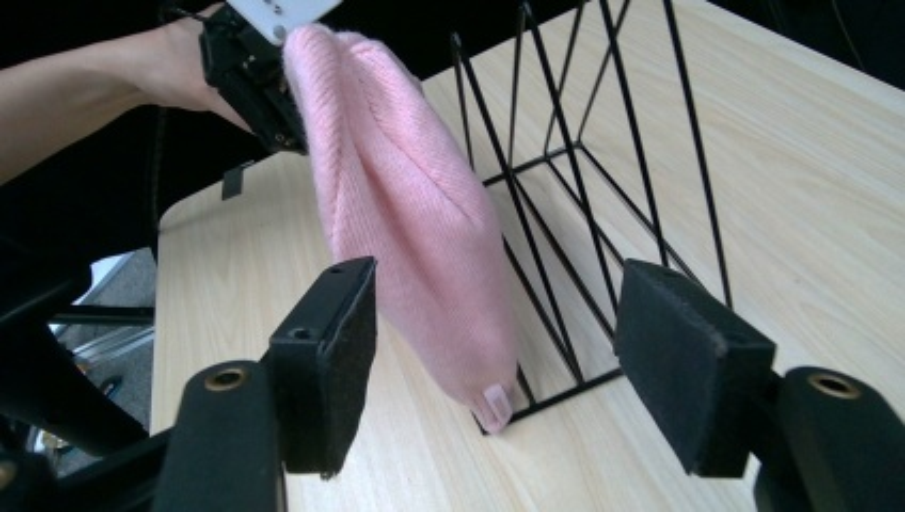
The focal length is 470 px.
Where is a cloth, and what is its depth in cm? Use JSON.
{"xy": [404, 201], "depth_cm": 17.7}
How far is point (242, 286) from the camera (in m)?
0.392
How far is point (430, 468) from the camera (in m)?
0.267
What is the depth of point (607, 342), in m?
0.285
